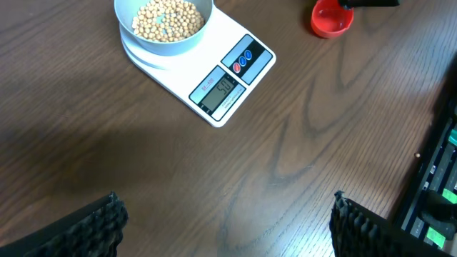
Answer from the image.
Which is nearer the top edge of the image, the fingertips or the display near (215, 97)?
The display near (215, 97).
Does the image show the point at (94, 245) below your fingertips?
Yes.
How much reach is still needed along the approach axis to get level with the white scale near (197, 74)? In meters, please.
About 0.260 meters.
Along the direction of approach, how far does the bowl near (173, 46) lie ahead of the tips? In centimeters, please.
About 23.1 centimeters.
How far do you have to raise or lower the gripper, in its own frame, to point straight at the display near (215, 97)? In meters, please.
Down: 0.034 meters.
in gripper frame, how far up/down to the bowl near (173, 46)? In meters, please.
Up: 0.038 meters.
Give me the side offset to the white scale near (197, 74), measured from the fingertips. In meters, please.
Left: 0.046 meters.
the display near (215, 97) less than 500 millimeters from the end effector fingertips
Yes.
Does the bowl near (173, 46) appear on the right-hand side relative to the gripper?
No.
